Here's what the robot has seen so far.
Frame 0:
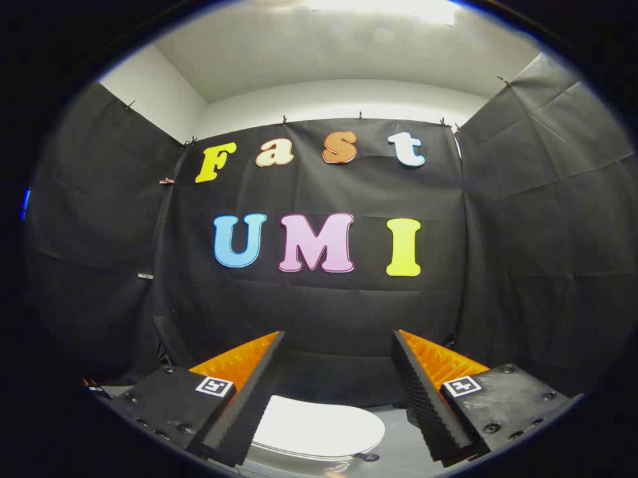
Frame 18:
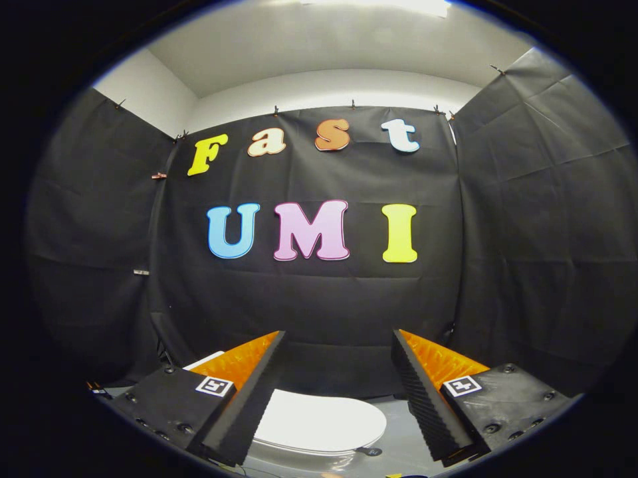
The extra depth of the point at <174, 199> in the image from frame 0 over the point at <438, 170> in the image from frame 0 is 26 centimetres.
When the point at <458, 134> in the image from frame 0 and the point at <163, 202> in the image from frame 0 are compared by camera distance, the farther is the point at <163, 202> in the image from frame 0.
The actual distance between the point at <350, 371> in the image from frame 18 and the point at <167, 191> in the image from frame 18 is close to 167 centimetres.
